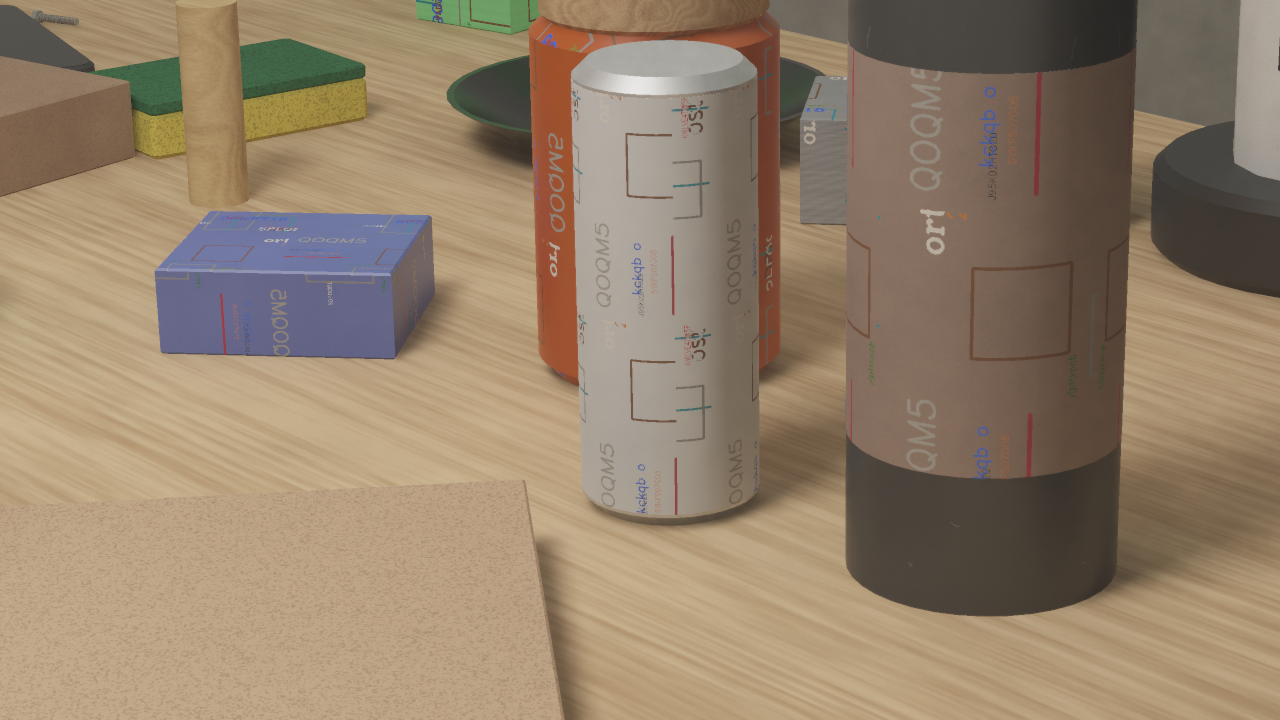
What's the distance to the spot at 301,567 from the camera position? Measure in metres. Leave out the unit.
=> 0.788
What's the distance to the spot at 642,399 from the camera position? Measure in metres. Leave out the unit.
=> 0.850
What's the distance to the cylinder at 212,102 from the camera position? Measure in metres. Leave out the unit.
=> 1.174
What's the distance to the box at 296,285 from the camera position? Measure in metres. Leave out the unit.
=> 1.004
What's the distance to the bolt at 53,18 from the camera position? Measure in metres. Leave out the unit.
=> 1.506
